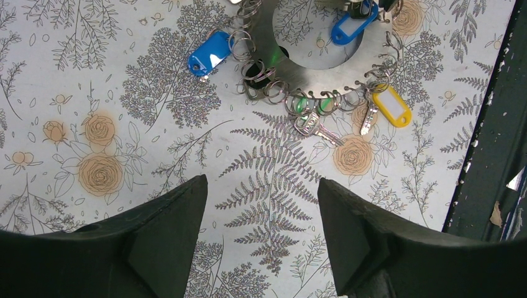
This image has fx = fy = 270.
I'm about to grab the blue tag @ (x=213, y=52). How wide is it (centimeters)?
Maybe 2.2 cm.
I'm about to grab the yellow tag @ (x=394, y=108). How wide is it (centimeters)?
Maybe 2.4 cm.
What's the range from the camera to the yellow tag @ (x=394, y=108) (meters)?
The yellow tag @ (x=394, y=108) sits about 0.260 m away.
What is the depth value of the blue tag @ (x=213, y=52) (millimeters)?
I'd estimate 240 mm.
